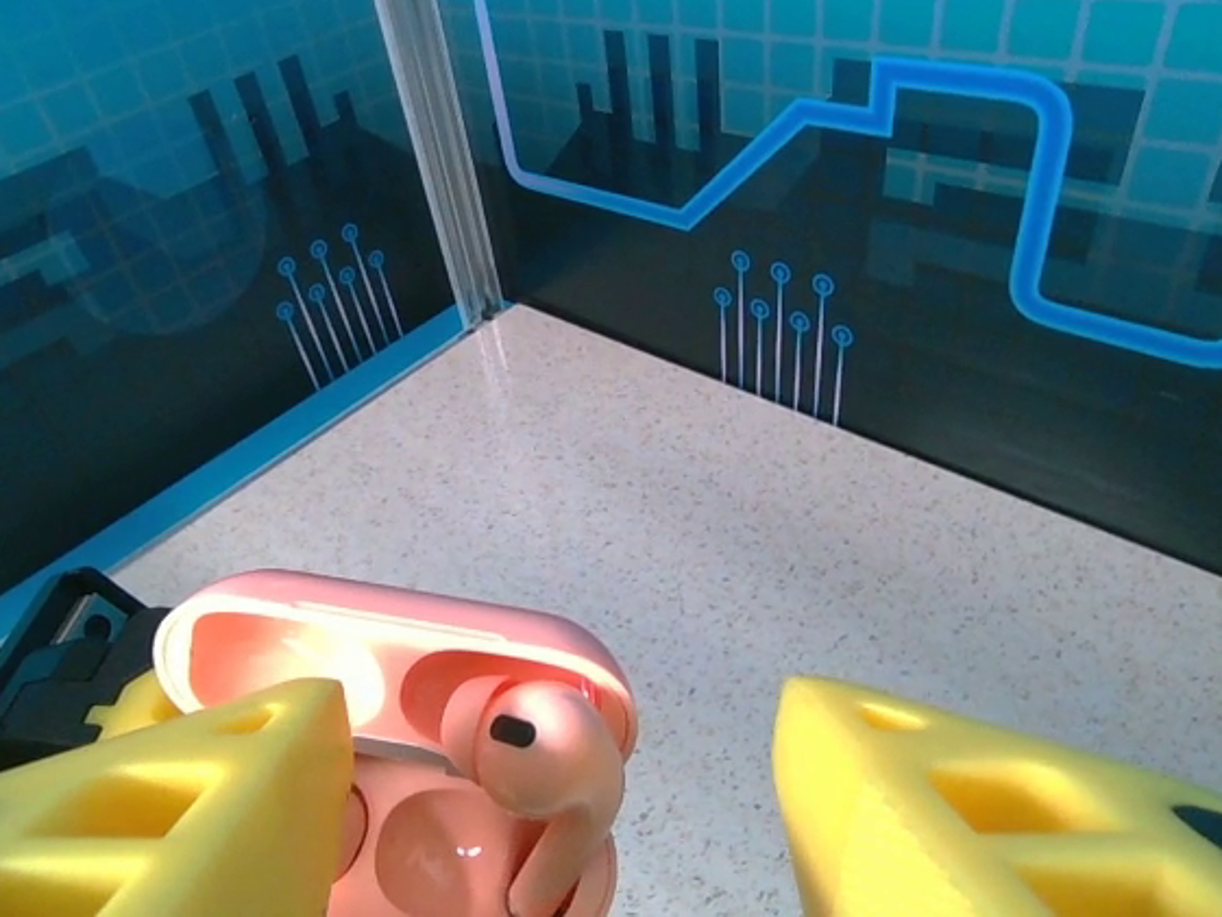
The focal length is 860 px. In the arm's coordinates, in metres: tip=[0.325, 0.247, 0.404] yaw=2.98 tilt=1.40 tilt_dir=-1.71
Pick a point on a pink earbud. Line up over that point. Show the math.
Pink earbud: at (541, 739)
Spot straight below the gripper: (573, 769)
Gap right in the image ≈ -0.003 m
Gap up in the image ≈ 0.004 m
Image right, in the arm's axes = (cos(yaw), sin(yaw)) = (cos(2.98), sin(2.98)) = (-0.987, 0.161)
Image up, in the arm's axes = (-sin(yaw), cos(yaw)) = (-0.161, -0.987)
Move = gap right · image right + gap up · image up = -0.003 · (-0.987, 0.161) + 0.004 · (-0.161, -0.987) = (0.002, -0.004) m
Goal = tip + move = (0.325, 0.247) + (0.002, -0.004) = (0.327, 0.243) m
Length of the move = √(0.002² + (-0.004)²) = 0.004 m
Lined up already (within 0.02 m)? 0.004 < 0.02, so yes
